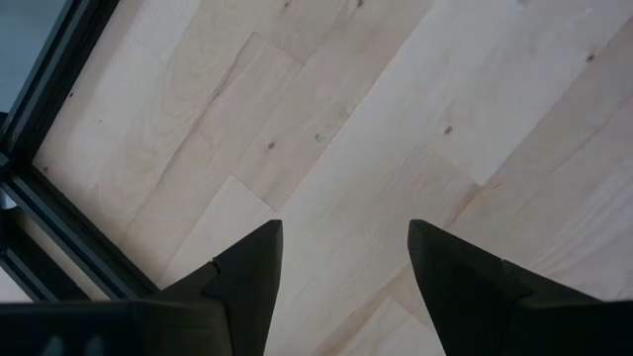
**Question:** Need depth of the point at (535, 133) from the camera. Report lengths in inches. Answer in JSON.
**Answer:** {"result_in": 7}

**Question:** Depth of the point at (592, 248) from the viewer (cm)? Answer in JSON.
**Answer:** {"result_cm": 18}

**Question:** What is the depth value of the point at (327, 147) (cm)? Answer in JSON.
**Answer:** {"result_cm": 22}

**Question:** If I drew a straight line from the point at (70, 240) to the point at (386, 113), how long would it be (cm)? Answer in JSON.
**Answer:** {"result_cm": 27}

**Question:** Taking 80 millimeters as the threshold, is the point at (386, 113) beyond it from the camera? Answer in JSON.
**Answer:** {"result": true}

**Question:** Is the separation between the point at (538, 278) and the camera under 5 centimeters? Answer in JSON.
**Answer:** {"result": false}

